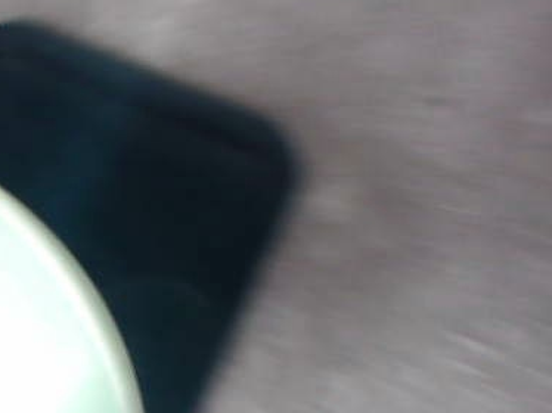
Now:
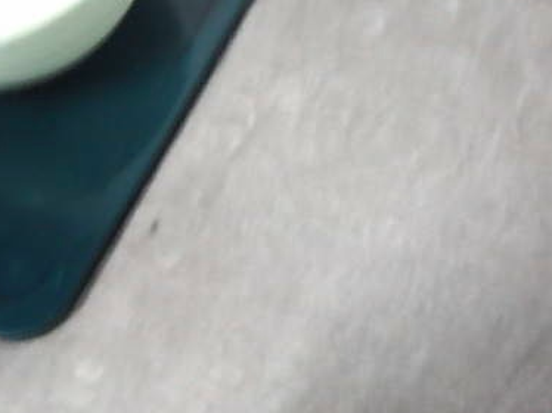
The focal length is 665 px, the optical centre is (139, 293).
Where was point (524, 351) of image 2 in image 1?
out of view
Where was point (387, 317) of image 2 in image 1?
out of view
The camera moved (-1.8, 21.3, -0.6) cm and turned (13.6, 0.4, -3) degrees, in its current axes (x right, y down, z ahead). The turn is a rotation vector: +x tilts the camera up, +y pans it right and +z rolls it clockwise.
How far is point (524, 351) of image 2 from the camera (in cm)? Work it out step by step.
Match in image 1: out of view, so can't triangulate
Depth by eye ≈ 21.6 cm
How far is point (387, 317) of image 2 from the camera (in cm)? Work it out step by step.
Match in image 1: out of view, so can't triangulate
Depth by eye ≈ 22.6 cm
